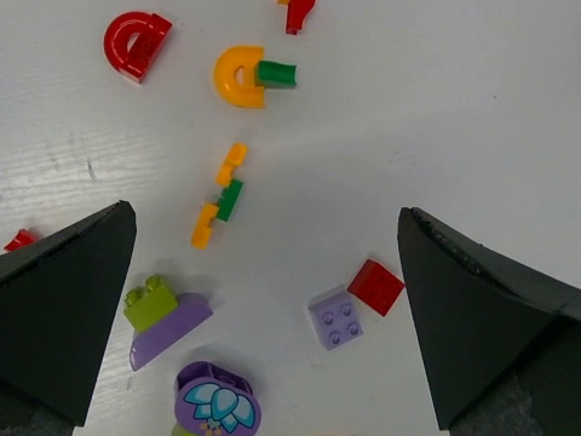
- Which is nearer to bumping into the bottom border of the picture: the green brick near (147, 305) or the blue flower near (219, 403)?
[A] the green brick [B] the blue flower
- B
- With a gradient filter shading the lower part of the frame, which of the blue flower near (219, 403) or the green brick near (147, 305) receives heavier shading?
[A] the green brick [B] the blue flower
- B
